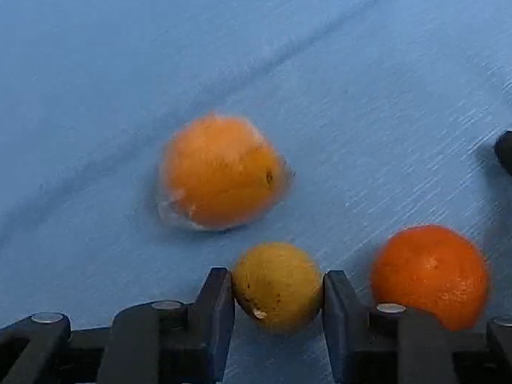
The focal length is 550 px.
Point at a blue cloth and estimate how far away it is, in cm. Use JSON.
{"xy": [370, 13], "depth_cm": 23.2}
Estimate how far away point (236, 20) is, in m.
0.236
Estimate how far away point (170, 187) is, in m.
0.173
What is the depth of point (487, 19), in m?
0.225
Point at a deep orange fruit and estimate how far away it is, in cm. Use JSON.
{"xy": [431, 275], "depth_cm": 15.0}
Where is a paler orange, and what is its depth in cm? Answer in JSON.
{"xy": [220, 171], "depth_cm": 16.9}
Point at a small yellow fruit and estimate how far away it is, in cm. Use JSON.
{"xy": [277, 295], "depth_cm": 13.7}
